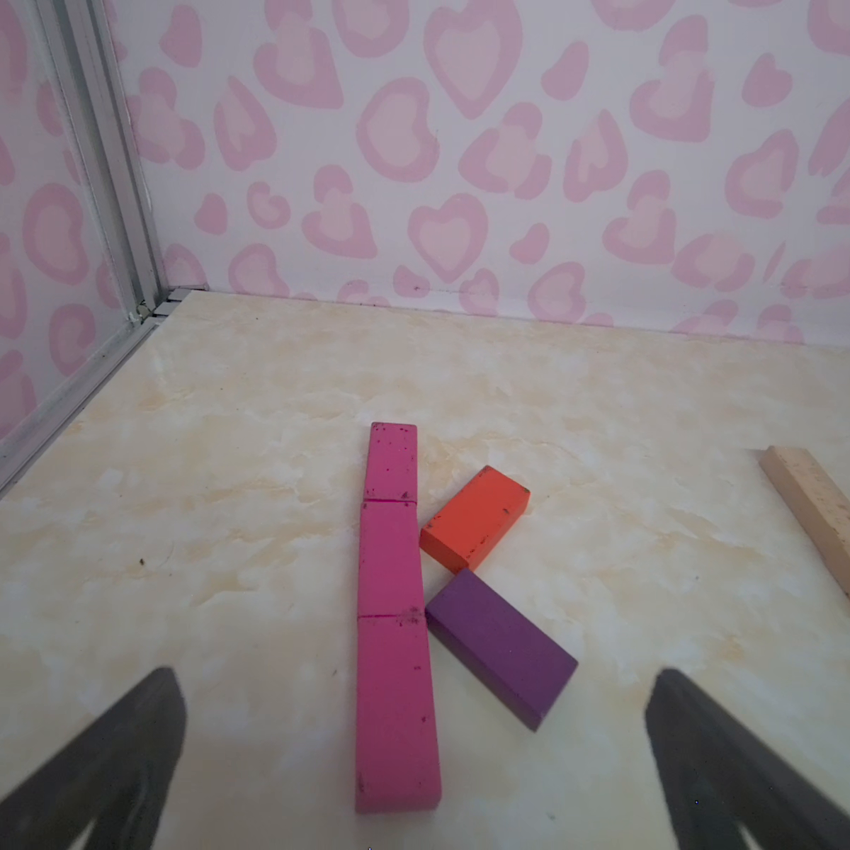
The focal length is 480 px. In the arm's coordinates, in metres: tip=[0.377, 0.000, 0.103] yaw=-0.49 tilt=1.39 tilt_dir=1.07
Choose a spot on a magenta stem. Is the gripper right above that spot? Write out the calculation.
Magenta stem: pixel (392, 625)
Where the gripper would land: (392, 846)
Offset right in the picture ≈ -0.003 m
Offset up in the picture ≈ 0.063 m
Picture right, in the arm's axes = (cos(yaw), sin(yaw)) = (cos(-0.49), sin(-0.49)) = (0.882, -0.471)
Picture up, in the arm's axes = (-sin(yaw), cos(yaw)) = (0.471, 0.882)
Move = offset right × picture right + offset up × picture up = -0.003 × (0.882, -0.471) + 0.063 × (0.471, 0.882) = (0.027, 0.057) m
New position = tip + move = (0.377, 0.000) + (0.027, 0.057) = (0.404, 0.057) m
Distance to move = √(0.027² + 0.057²) = 0.063 m
Lined up (within 0.02 m)? 0.063 ≥ 0.02, so no
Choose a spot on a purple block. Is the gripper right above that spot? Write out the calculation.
Purple block: pixel (498, 654)
Where the gripper would land: (392, 846)
Offset right in the picture ≈ 0.040 m
Offset up in the picture ≈ 0.054 m
Picture right, in the arm's axes = (cos(yaw), sin(yaw)) = (cos(-0.49), sin(-0.49)) = (0.882, -0.471)
Picture up, in the arm's axes = (-sin(yaw), cos(yaw)) = (0.471, 0.882)
Move = offset right × picture right + offset up × picture up = 0.040 × (0.882, -0.471) + 0.054 × (0.471, 0.882) = (0.061, 0.029) m
New position = tip + move = (0.377, 0.000) + (0.061, 0.029) = (0.438, 0.029) m
Distance to move = √(0.061² + 0.029²) = 0.068 m
Lined up (within 0.02 m)? 0.068 ≥ 0.02, so no
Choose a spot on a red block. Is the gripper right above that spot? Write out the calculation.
Red block: pixel (472, 519)
Where the gripper would land: (392, 846)
Offset right in the picture ≈ 0.035 m
Offset up in the picture ≈ 0.119 m
Picture right, in the arm's axes = (cos(yaw), sin(yaw)) = (cos(-0.49), sin(-0.49)) = (0.882, -0.471)
Picture up, in the arm's axes = (-sin(yaw), cos(yaw)) = (0.471, 0.882)
Move = offset right × picture right + offset up × picture up = 0.035 × (0.882, -0.471) + 0.119 × (0.471, 0.882) = (0.087, 0.088) m
New position = tip + move = (0.377, 0.000) + (0.087, 0.088) = (0.464, 0.088) m
Distance to move = √(0.087² + 0.088²) = 0.124 m
Lined up (within 0.02 m)? 0.124 ≥ 0.02, so no
